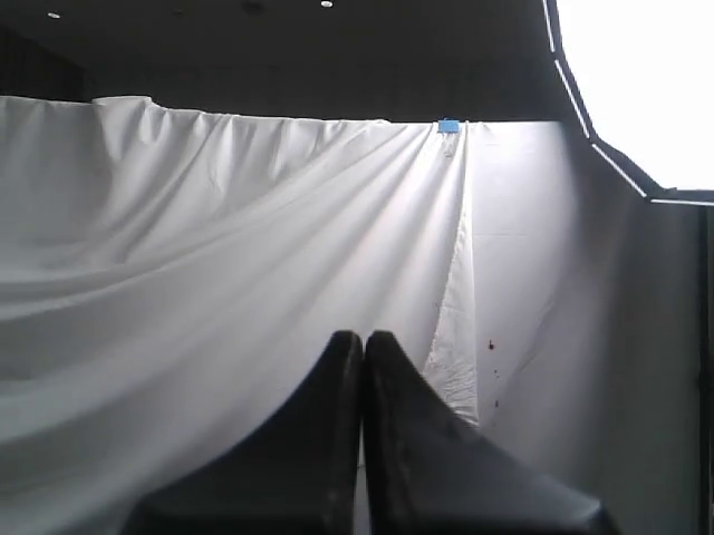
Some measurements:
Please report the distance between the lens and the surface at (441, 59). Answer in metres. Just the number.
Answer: 4.38
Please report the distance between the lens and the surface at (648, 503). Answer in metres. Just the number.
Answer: 1.23
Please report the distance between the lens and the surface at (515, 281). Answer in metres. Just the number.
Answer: 1.30
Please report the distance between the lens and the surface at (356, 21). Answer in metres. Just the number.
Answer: 4.00
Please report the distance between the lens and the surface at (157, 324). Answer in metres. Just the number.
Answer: 1.38
